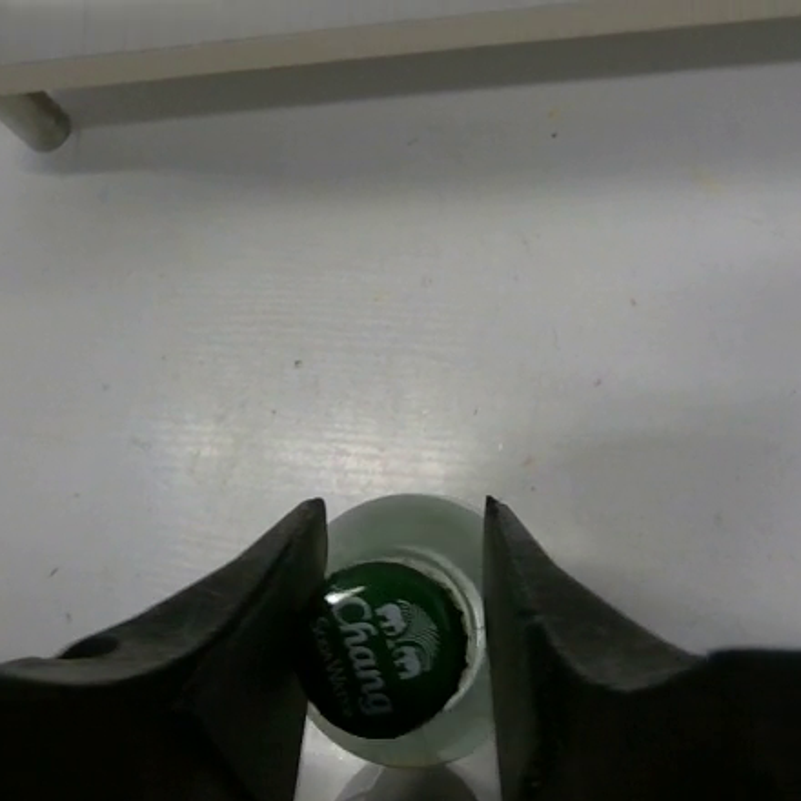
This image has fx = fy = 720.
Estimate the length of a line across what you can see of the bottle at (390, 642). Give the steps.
Physical size ≈ 5.8 cm
Endpoints: (383, 498), (397, 765)
Size in pixels = sqrt((397 - 383)^2 + (765 - 498)^2) = 267 px
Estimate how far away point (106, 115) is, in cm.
33.8
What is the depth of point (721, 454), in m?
0.27
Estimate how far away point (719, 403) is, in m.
0.27
